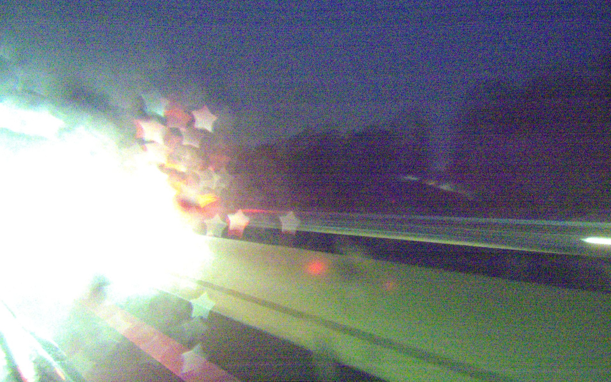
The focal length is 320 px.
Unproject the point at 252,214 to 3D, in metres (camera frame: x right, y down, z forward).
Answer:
(-6.83, 3.40, 45.26)

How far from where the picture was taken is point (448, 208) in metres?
31.7

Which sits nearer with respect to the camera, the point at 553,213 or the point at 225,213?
the point at 553,213

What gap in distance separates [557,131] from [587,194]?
7.65 metres

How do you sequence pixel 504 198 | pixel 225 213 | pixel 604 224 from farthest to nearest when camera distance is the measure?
pixel 225 213
pixel 504 198
pixel 604 224

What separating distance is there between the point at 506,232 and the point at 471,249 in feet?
80.7

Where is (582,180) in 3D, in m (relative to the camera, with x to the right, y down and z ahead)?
(24.01, -0.73, 27.10)

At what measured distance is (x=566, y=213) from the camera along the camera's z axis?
25.1 m

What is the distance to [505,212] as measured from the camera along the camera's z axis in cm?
2774

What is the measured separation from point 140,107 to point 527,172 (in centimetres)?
3948

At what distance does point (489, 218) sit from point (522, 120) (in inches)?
513

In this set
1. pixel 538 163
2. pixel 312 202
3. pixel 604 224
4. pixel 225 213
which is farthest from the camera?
pixel 225 213

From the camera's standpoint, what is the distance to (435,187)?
116 ft

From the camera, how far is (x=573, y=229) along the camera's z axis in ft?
72.0

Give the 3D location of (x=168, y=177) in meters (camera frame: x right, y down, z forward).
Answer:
(-0.80, -0.07, 1.91)

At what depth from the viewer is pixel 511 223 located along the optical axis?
24318mm

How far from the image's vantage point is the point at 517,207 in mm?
27713

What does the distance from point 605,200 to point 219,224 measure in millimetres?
30738

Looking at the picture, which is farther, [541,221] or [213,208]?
[213,208]

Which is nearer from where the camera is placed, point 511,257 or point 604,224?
point 511,257

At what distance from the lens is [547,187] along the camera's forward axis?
93.0ft

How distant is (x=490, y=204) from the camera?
29.5 meters

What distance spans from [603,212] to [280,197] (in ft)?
120
